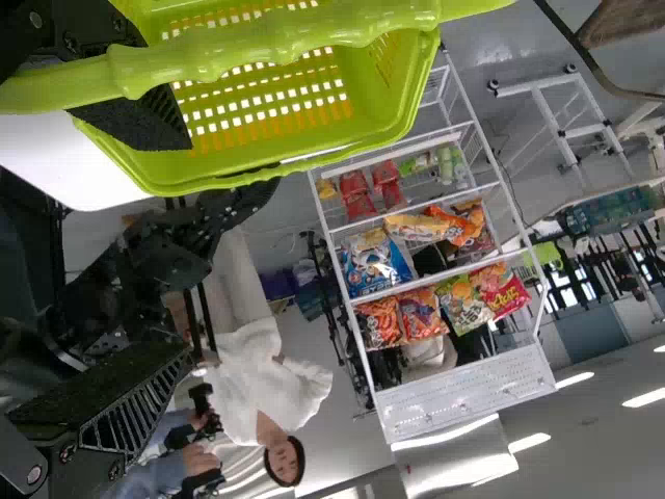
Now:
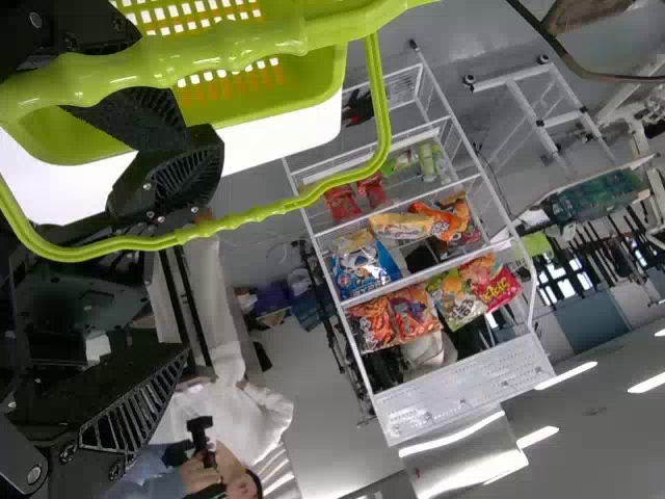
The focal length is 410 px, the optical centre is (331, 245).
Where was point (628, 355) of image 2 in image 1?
[626, 368]
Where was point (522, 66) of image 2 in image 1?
[548, 74]
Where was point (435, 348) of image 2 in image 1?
[436, 349]
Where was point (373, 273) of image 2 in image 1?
[384, 273]
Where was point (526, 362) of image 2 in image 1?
[529, 372]
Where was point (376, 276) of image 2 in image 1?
[387, 275]
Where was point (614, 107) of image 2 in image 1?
[636, 121]
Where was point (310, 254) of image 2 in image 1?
[318, 245]
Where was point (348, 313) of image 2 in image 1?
[356, 310]
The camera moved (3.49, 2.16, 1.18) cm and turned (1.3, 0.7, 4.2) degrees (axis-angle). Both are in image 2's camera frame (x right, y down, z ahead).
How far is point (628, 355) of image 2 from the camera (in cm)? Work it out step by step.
Match in image 1: (626, 368)
Lens distortion: small
With the camera's turn undone = (626, 368) rotated by (-1.3, -0.7, -4.2) degrees = (629, 355)
Shift in x = 629 - 628 = 1 px, too small to triangulate
Depth ≈ 688.7 cm
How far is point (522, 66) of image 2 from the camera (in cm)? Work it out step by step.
Match in image 1: (548, 74)
Lens distortion: small
With the camera's turn undone = (548, 74) rotated by (-1.3, -0.7, -4.2) degrees = (527, 71)
Shift in x = 527 - 522 = 5 px, too small to triangulate
Depth ≈ 218.1 cm
